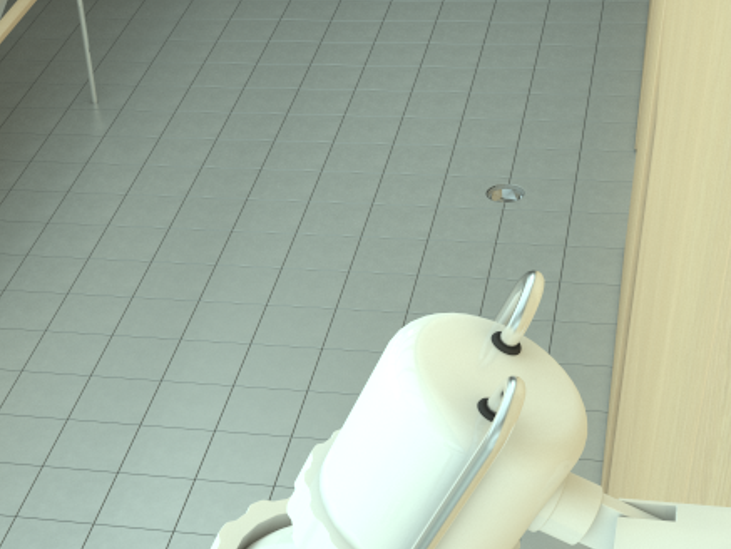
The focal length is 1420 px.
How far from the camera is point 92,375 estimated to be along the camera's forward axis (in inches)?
246

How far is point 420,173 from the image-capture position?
7.72 m

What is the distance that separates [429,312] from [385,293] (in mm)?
255

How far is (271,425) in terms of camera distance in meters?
5.89

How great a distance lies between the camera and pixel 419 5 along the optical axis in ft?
31.5

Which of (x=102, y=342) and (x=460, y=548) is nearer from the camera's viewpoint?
(x=460, y=548)

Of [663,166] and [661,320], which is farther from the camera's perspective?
[663,166]

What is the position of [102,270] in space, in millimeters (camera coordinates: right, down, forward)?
(-1266, -22, 7020)

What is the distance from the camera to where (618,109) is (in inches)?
324

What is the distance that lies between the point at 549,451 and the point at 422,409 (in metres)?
0.04

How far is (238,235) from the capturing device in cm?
726

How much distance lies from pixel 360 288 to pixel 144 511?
1.78 meters

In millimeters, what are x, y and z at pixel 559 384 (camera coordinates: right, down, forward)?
(63, 36, 477)

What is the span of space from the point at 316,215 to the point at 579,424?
6.94 meters

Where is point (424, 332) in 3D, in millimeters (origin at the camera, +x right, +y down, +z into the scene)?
(19, 19, 470)

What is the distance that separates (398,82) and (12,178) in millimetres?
2270

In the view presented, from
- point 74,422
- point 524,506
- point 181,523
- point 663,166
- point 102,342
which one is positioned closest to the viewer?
point 524,506

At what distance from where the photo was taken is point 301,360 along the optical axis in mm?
6292

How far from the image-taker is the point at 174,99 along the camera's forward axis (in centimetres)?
863

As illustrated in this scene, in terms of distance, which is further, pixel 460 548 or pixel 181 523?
pixel 181 523

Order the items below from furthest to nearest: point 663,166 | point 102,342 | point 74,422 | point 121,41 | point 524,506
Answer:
point 121,41
point 102,342
point 74,422
point 663,166
point 524,506

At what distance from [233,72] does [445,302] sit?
9.27 ft

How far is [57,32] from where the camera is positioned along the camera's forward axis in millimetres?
9564
